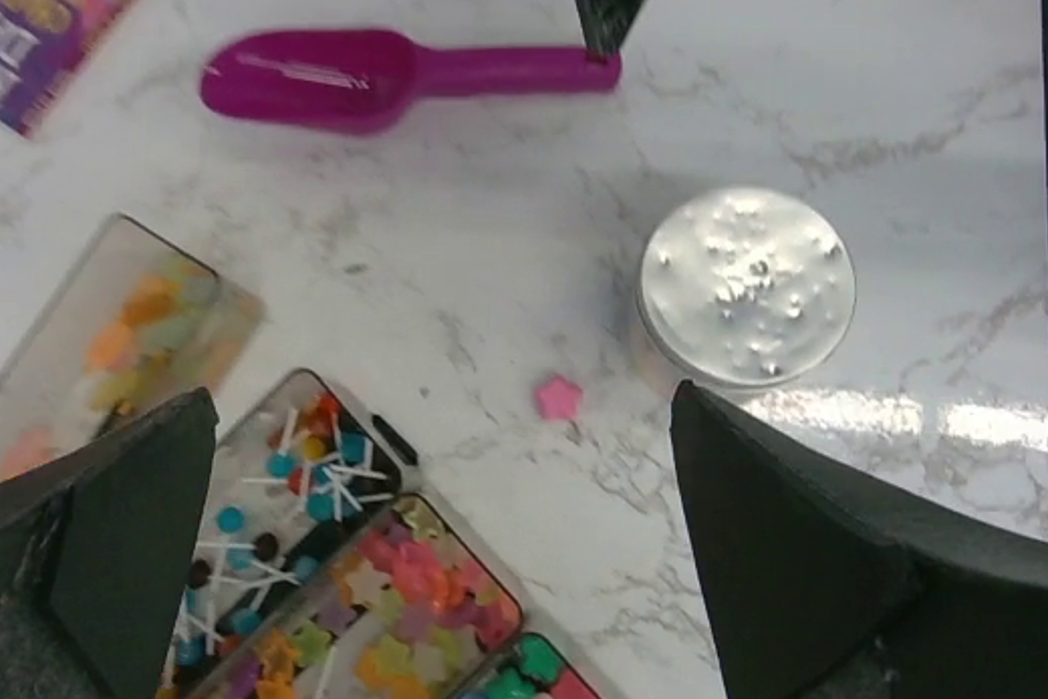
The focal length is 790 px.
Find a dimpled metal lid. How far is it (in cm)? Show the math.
Location: (748, 272)
Endpoints: (639, 288), (853, 288)
Span in pixels = 853 − 639 = 214 px
Physical span ≈ 8.3 cm
Distance = focal length × physical span / span in pixels = 790 × 8.3 / 214 = 30.6 cm
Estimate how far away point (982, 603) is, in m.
0.062
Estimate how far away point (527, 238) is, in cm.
44.0
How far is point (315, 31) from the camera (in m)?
0.438
